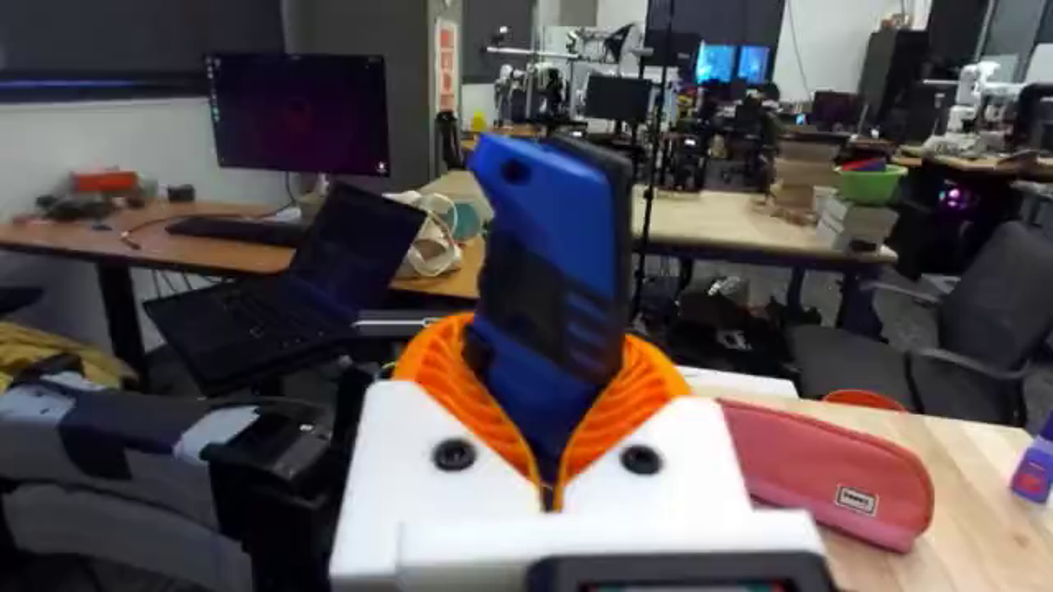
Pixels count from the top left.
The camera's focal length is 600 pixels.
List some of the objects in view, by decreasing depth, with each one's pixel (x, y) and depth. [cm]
black computer monitor: [713, 61], 634.0 cm
black computer monitor: [754, 61], 630.1 cm
black computer monitor: [831, 109], 579.8 cm
black computer monitor: [611, 97], 464.1 cm
black office chair: [446, 124], 308.4 cm
cardboard box: [783, 196], 239.3 cm
cardboard box: [823, 153], 236.9 cm
cardboard box: [808, 175], 234.4 cm
green plastic bowl: [861, 188], 202.4 cm
black computer monitor: [282, 112], 177.8 cm
black keyboard: [280, 234], 164.7 cm
black office chair: [999, 313], 162.7 cm
black keyboard: [283, 323], 91.4 cm
black laptop: [229, 336], 87.5 cm
pink pencil case: [876, 490], 60.0 cm

